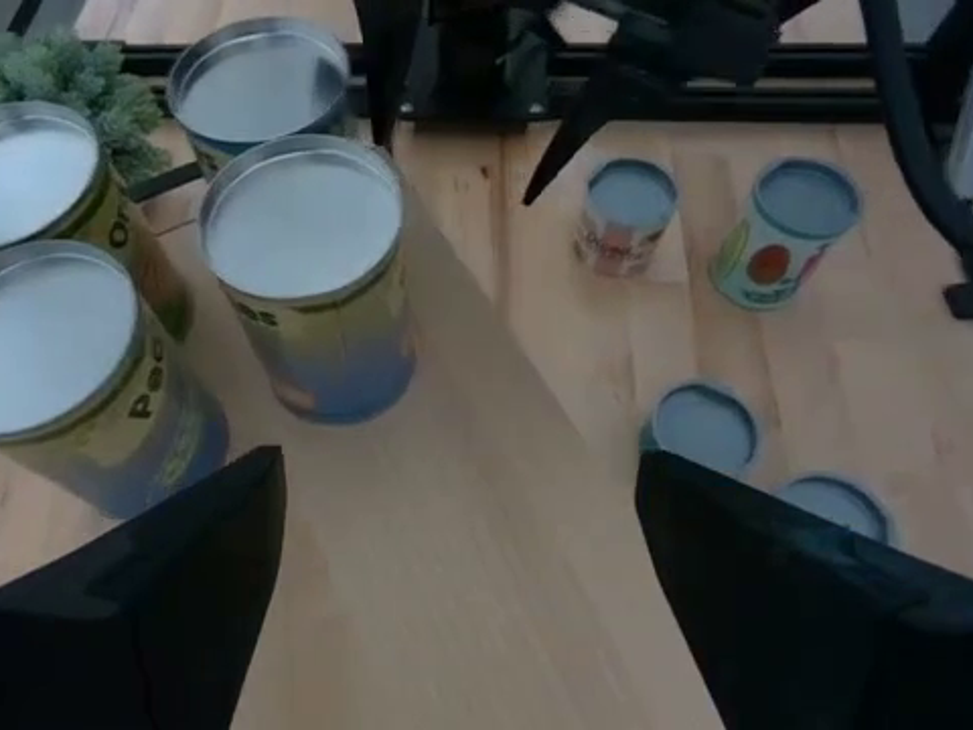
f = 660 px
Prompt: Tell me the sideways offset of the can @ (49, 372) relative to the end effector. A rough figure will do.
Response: Left 12 cm

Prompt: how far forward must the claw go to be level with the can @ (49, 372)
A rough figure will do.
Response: 8 cm

